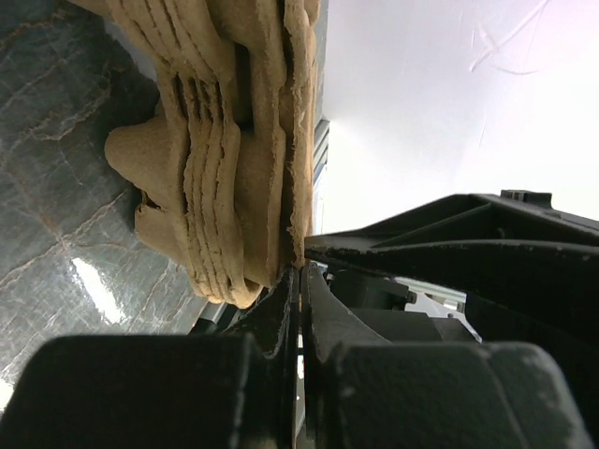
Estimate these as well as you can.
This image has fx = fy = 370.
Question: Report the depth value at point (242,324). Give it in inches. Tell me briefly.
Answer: 3.4 inches or so.

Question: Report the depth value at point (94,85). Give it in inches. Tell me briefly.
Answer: 5.6 inches or so.

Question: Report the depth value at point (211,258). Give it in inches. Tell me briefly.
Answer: 5.4 inches or so.

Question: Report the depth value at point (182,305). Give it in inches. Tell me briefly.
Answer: 9.8 inches or so.

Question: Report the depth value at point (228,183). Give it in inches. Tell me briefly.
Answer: 4.7 inches or so.

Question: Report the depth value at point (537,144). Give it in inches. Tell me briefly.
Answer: 19.9 inches or so.

